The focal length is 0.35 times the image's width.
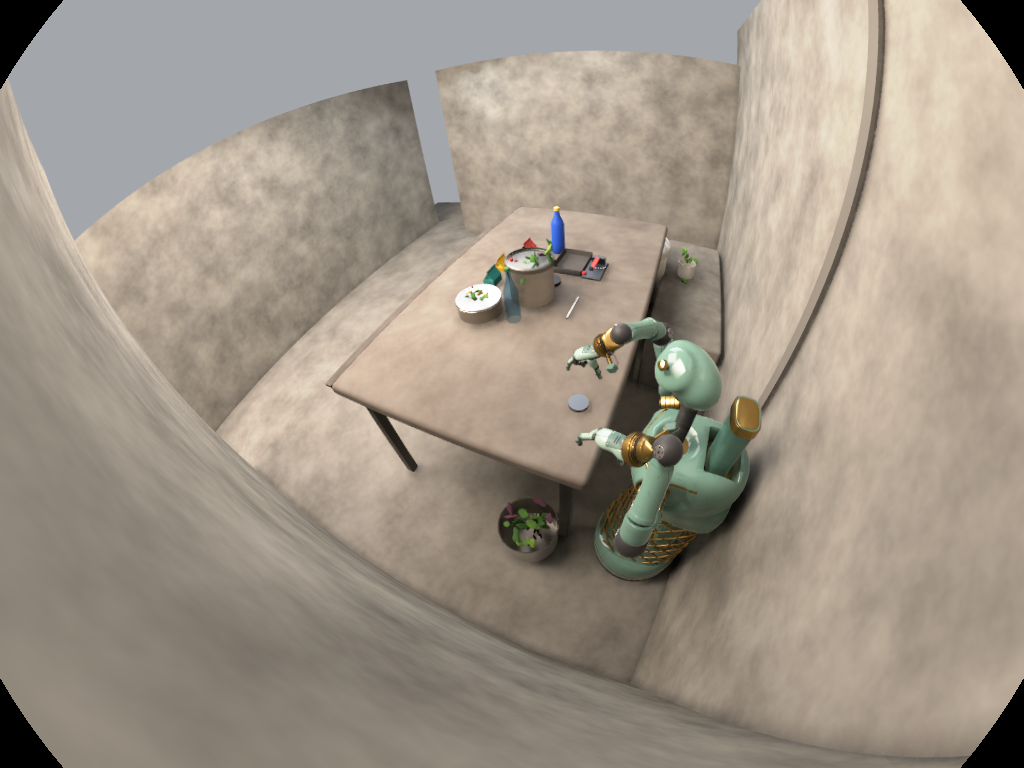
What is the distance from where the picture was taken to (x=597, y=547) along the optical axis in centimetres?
143.0

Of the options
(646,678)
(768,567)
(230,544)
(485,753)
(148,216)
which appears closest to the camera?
(485,753)

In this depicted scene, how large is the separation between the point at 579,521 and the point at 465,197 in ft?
11.66

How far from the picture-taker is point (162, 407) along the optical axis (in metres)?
0.44

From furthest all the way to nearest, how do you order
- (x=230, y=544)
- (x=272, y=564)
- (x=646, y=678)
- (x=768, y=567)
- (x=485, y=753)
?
(x=646, y=678) > (x=768, y=567) > (x=272, y=564) > (x=230, y=544) > (x=485, y=753)

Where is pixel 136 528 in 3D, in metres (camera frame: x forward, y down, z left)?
(0.082, 0.063, 0.162)

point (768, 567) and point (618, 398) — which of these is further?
point (618, 398)

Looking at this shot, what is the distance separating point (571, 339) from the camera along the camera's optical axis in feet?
4.49

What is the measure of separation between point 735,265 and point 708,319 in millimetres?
396

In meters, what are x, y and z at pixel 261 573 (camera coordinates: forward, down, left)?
(0.184, 0.135, 0.178)

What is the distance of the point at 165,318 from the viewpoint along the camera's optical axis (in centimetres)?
170.7

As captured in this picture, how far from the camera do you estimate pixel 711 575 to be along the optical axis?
2.830ft

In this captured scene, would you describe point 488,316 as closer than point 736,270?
Yes

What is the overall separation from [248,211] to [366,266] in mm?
1537

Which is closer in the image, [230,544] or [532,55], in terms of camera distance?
[230,544]

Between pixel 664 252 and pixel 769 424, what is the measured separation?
5.330ft

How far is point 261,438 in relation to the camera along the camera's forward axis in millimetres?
2216

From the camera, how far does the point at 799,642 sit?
0.31 meters

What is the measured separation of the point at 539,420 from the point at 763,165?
63.91 inches

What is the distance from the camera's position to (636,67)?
6.379ft

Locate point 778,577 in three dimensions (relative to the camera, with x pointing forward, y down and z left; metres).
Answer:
(0.482, 0.376, -0.517)

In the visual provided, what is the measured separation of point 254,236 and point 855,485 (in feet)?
11.61

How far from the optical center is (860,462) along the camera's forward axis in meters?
0.35
